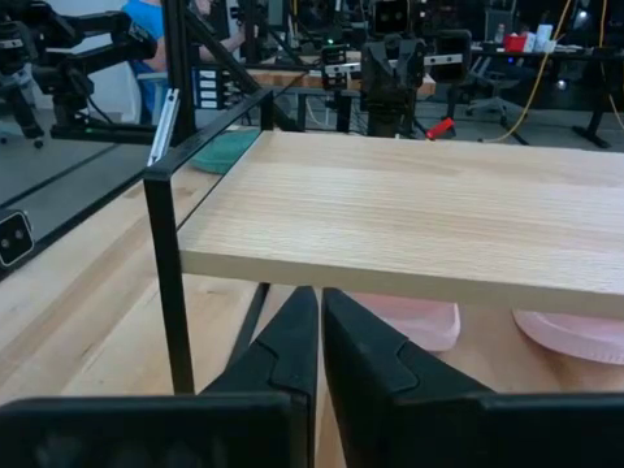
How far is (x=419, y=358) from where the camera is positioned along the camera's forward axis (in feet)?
0.232

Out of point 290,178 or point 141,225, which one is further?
point 141,225

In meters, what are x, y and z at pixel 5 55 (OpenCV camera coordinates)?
(-0.587, -0.343, 0.775)

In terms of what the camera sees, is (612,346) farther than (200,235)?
Yes

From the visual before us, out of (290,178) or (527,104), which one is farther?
(527,104)

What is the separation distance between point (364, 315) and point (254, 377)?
3.3 cm

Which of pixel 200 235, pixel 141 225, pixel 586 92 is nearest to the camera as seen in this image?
pixel 200 235

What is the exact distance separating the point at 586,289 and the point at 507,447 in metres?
0.146

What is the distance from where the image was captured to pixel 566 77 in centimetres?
423.4

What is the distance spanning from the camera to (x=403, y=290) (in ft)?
0.542

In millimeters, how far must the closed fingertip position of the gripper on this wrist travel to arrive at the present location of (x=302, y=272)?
57

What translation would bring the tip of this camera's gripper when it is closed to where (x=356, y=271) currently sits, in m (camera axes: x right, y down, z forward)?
(0.013, -0.004, 0.055)

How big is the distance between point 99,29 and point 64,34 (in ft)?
0.461

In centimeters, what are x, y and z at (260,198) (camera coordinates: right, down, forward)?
(-2.7, -1.8, 21.8)

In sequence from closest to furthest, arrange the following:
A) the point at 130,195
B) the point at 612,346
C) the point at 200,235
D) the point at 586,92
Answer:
the point at 200,235, the point at 612,346, the point at 130,195, the point at 586,92

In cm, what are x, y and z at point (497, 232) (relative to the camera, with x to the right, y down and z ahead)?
(8.3, -0.1, 19.7)

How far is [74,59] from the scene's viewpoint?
0.771 meters

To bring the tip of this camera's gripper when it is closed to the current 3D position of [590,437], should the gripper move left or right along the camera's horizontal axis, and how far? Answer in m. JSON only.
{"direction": "right", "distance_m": 0.021}

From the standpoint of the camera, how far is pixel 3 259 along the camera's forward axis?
0.398 meters

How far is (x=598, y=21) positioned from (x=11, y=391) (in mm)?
5074

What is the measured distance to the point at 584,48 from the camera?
3954mm

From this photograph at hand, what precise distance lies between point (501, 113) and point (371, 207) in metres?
4.932

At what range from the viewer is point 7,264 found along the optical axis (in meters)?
0.402

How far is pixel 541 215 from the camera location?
216 millimetres

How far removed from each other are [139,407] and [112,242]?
1.554 ft

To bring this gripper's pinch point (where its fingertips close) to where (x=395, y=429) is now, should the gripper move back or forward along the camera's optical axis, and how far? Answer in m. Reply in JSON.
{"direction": "back", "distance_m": 0.049}

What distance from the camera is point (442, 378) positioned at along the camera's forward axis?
6.4 centimetres
